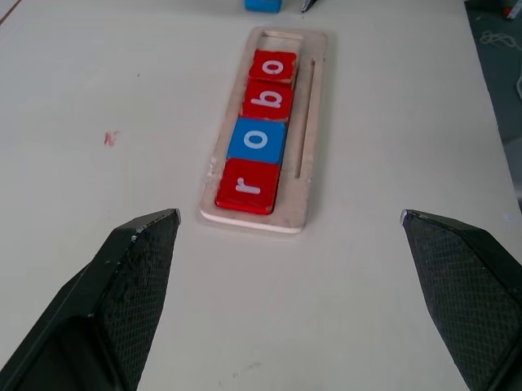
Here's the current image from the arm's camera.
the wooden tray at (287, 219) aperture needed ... 6 cm
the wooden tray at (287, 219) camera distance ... 17 cm
